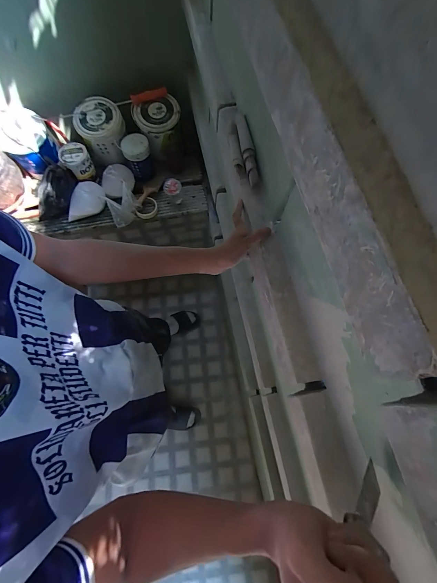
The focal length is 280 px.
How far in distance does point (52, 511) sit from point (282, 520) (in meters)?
0.212

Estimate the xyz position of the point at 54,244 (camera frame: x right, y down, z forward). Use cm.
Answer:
(-26.0, -7.5, 43.7)

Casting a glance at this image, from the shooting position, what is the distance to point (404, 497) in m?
0.289

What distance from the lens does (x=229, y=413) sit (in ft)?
4.635

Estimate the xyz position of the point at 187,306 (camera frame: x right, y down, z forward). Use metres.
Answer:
(-0.174, 0.082, 1.566)

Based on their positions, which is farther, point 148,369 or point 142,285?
point 142,285

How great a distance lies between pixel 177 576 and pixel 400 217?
1.688 m

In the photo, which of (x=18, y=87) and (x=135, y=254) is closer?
(x=135, y=254)

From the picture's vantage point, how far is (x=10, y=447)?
0.231 m

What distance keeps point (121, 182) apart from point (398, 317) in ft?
3.744

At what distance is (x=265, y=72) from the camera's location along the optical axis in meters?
0.330

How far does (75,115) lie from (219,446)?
155.8cm

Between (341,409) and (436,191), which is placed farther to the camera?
(341,409)

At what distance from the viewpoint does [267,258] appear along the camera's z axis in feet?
1.625

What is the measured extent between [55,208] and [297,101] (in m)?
1.071

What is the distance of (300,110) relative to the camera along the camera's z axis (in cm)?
26.2

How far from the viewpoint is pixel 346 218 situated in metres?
0.222

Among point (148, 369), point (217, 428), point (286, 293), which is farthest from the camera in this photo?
point (217, 428)

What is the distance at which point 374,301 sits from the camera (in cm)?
20.8

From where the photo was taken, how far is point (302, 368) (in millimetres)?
435

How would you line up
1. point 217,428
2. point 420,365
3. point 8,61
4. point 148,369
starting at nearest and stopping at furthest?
point 420,365 < point 148,369 < point 8,61 < point 217,428

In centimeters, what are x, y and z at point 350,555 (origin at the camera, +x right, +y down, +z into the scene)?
(8.9, 17.7, 18.7)

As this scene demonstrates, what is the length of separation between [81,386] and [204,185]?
40.17 inches
